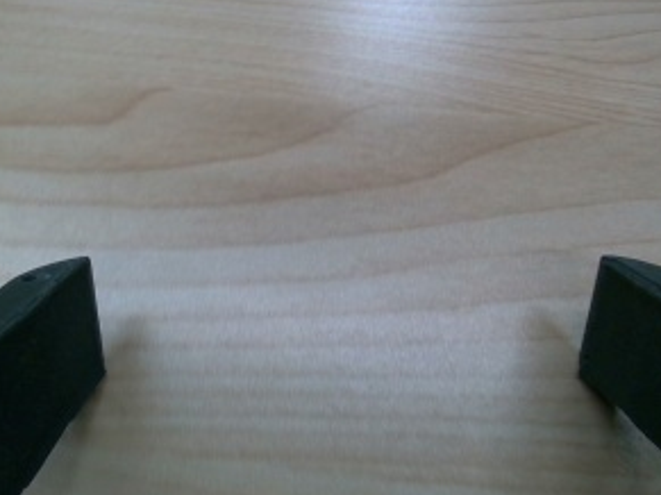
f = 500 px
Could you estimate how far the spot at pixel (394,5) is from the camera? Answer in centimetres. Just the number.
=> 14.1
Could you estimate how far the spot at pixel (439,246) is from the camera? Answer in centimetres. Just the number.
=> 11.0
Could you estimate how far the spot at pixel (207,7) is from the camera? Answer in centimetres. Just the number.
=> 14.0
Could you estimate how far the spot at pixel (634,391) is from the camera? Answer in centimetres. Just the number.
=> 7.7
Could you estimate how far the spot at pixel (323,271) is from the camera? Answer in centimetres. Just the number.
=> 10.5
Could you estimate how far the spot at pixel (157,371) is from the camera? Answer in centimetres. Just the number.
=> 9.3
What depth does the camera see the spot at pixel (598,239) at? Answer in centimetres. Just the number.
=> 11.3
From the spot at pixel (634,391), how far is the spot at pixel (207,7)? Answer in centimetres. Just the number.
=> 13.8
